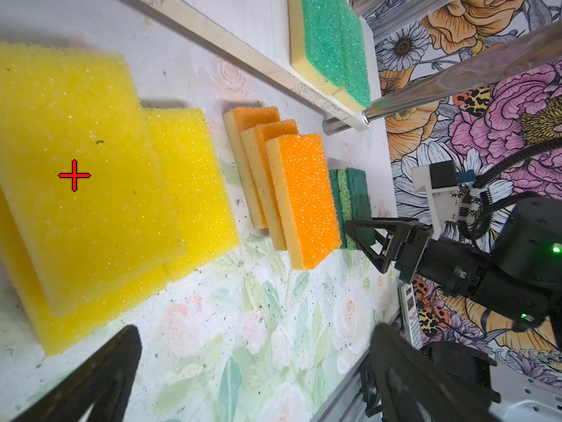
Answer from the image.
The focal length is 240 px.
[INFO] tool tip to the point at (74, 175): 109 mm.
